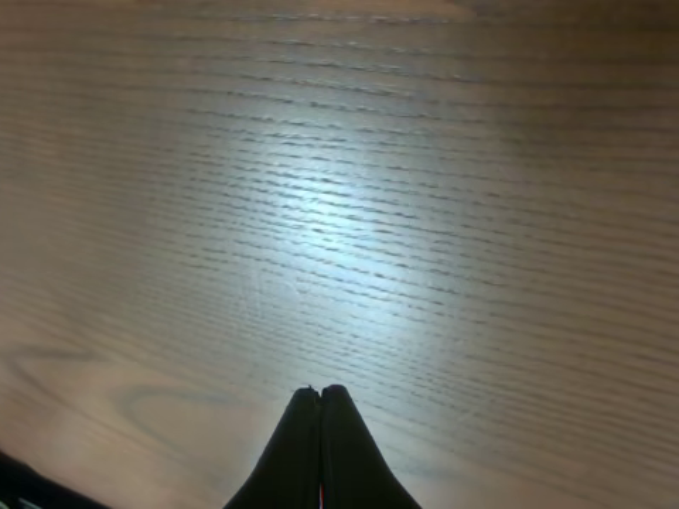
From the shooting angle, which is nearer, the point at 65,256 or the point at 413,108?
the point at 413,108

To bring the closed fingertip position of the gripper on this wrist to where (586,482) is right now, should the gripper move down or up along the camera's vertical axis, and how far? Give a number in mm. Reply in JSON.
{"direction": "down", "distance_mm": 53}

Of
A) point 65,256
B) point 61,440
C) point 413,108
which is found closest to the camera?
point 413,108

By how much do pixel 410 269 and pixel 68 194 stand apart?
15.0cm

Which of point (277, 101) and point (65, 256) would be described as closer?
point (277, 101)

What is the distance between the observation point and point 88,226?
19.9cm

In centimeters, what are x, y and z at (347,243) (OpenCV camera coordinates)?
(0.2, -0.4, 15.9)

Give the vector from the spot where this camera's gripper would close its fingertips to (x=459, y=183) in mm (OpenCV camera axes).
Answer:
(40, -55, 41)

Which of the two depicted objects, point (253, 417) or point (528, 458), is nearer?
point (528, 458)

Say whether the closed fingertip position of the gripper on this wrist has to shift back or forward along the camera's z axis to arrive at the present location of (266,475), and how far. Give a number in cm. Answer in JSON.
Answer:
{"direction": "back", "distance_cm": 3.4}

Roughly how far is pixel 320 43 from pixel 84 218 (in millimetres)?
136

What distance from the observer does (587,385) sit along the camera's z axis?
15.8 cm

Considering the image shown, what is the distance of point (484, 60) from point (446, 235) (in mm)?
52

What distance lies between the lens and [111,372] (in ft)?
0.85

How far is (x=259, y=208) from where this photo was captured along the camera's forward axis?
164mm

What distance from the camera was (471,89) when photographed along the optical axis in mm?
122

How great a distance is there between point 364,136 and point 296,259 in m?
0.06

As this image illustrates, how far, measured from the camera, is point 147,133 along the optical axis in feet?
0.53

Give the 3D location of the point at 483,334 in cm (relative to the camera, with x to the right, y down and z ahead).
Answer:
(4.9, 2.7, 16.1)

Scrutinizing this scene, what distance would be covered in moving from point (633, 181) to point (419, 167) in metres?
0.06

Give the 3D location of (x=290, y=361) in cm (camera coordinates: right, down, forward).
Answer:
(-2.2, 4.7, 20.1)

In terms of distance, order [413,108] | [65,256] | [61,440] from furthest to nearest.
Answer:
[61,440] → [65,256] → [413,108]

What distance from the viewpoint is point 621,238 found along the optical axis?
13.0 centimetres

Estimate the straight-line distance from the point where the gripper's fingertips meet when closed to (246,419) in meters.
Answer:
0.16

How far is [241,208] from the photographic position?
0.17 meters

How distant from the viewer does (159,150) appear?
16.4 centimetres

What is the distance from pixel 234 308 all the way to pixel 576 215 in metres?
0.13
